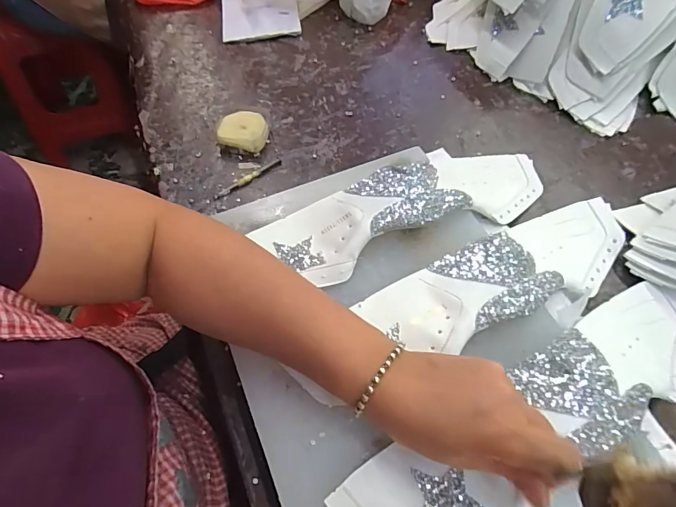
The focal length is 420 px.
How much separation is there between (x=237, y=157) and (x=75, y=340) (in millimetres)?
328

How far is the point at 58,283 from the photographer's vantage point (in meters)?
0.253

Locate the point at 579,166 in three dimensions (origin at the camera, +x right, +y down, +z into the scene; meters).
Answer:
(0.293, -0.107, 0.543)

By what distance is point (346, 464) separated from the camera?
0.309 m

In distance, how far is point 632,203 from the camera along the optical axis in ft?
1.693

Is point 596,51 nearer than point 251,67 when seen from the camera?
Yes

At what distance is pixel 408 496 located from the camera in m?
0.299

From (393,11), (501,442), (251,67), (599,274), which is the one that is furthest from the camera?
(393,11)

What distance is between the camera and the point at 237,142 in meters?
0.517

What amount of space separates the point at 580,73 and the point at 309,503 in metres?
0.602

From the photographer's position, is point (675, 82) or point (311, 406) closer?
point (311, 406)

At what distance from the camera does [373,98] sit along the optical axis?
23.46 inches

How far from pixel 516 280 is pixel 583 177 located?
0.247 meters

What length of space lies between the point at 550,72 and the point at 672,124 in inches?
6.60

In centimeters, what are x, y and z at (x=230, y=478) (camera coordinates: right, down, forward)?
(-12.2, 25.2, 45.8)

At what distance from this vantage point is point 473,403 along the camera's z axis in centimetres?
26.1

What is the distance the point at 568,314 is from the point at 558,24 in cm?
40.9

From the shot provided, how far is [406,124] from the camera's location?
57.1 cm

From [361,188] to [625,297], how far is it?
0.276 m

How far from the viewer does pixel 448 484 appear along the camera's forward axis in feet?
1.002

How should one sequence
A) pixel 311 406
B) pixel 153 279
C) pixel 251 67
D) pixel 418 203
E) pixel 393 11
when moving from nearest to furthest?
pixel 153 279 → pixel 311 406 → pixel 418 203 → pixel 251 67 → pixel 393 11

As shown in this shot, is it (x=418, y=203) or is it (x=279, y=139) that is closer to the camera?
(x=418, y=203)

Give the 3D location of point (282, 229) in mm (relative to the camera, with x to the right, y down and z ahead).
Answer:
(-57, -24, 414)
